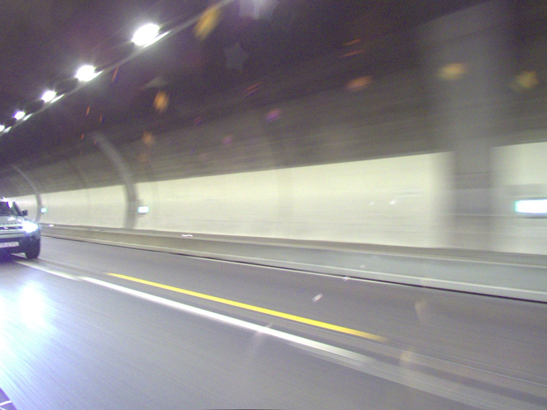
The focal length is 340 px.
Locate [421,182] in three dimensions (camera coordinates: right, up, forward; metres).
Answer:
(4.85, 0.71, 11.63)

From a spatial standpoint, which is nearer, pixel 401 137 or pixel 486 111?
pixel 486 111

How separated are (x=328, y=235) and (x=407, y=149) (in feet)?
13.5

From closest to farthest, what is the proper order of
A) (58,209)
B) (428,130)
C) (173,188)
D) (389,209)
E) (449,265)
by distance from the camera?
(449,265)
(428,130)
(389,209)
(173,188)
(58,209)

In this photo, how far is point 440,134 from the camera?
11023mm

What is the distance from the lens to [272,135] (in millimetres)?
14336

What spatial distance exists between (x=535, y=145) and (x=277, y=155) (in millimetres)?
8460

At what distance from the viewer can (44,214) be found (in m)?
33.6

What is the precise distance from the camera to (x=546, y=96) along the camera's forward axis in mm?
9280

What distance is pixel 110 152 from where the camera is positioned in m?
21.7

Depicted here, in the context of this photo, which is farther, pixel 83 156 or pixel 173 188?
pixel 83 156

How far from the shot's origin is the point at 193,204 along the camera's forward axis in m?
18.7

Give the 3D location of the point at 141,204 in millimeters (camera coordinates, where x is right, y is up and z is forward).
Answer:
(-8718, 0, 21952)

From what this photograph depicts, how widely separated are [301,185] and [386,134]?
3984 millimetres

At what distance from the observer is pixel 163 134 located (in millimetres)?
17725

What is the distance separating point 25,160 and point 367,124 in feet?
106

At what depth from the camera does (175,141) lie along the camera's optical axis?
1774 centimetres

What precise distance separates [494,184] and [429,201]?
1779mm

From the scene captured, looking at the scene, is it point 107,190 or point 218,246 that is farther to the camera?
point 107,190

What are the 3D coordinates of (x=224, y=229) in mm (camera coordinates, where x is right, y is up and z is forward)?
(-2428, -1173, 16781)

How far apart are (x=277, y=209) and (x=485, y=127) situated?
315 inches

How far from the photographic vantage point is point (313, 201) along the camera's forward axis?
46.3ft

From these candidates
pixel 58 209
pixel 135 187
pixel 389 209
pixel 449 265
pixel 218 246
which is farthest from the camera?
pixel 58 209
